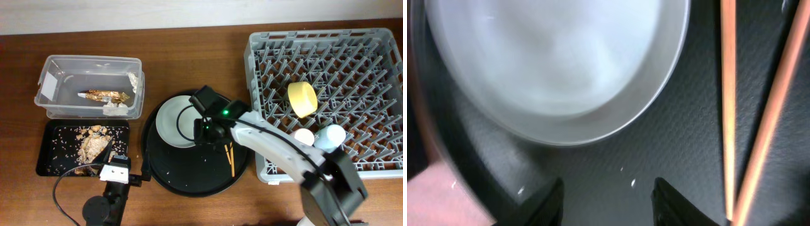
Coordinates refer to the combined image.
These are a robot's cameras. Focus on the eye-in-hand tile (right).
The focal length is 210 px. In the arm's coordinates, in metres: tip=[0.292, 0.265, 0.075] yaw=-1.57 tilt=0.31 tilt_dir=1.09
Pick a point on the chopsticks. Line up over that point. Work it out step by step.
Chopsticks: at (728, 100)
Going straight down, the gripper lands at: (633, 127)
Error right in the image ≈ 0.065 m
Error up in the image ≈ 0.029 m
Image right, in the arm's axes = (cos(yaw), sin(yaw)) = (cos(-1.57), sin(-1.57)) = (0.001, -1.000)
Image up, in the arm's axes = (-sin(yaw), cos(yaw)) = (1.000, 0.001)
Move = error right · image right + error up · image up = 0.065 · (0.001, -1.000) + 0.029 · (1.000, 0.001) = (0.029, -0.065) m
Target = tip + move = (0.292, 0.265) + (0.029, -0.065) = (0.321, 0.200) m
Length of the move = √(0.029² + (-0.065)²) = 0.071 m
Lined up to begin with (within 0.02 m)? 0.071 ≥ 0.02, so no
